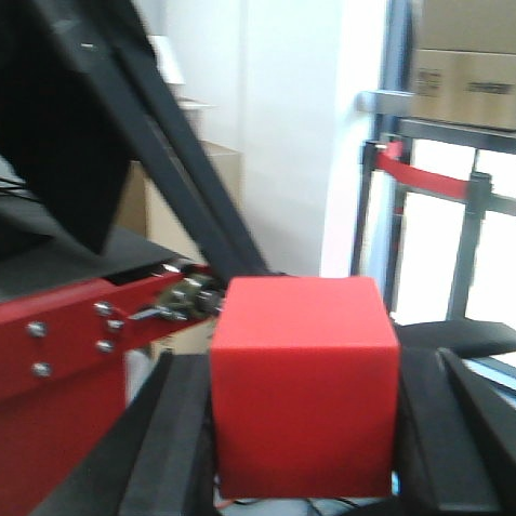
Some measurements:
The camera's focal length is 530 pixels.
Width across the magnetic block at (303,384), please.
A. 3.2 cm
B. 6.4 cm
A

